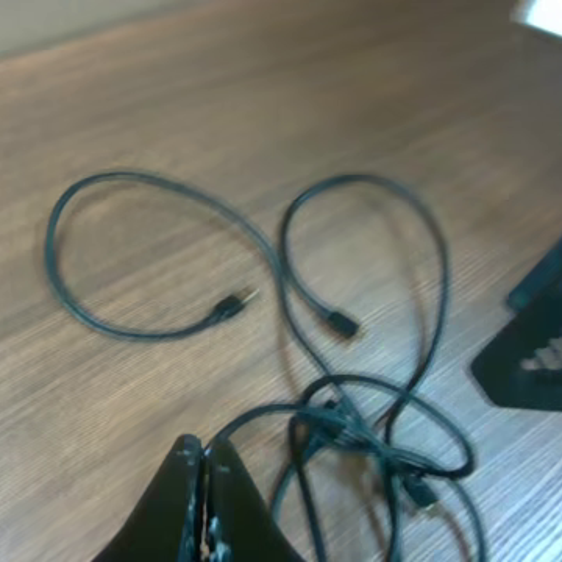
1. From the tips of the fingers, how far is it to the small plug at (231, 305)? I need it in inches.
I estimate 10 in.
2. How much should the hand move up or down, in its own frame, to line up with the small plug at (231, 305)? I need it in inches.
Move the gripper 4 in down.
